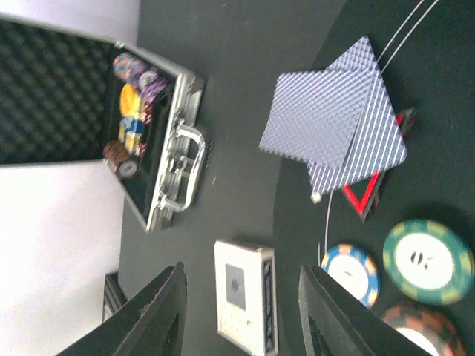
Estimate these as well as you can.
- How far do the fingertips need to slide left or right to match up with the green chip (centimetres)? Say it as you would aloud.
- Right nine centimetres.
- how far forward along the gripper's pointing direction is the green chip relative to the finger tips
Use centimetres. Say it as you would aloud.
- Four centimetres.
